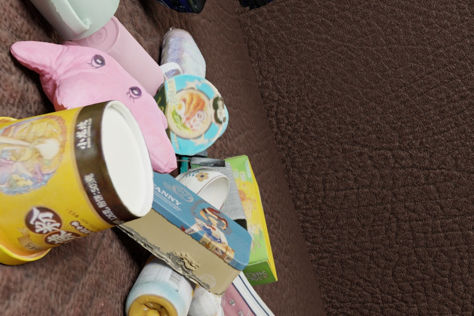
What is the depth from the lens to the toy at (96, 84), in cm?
51.6
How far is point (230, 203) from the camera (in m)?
0.847
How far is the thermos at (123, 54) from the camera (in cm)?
70.2
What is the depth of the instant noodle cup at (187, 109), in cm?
76.0
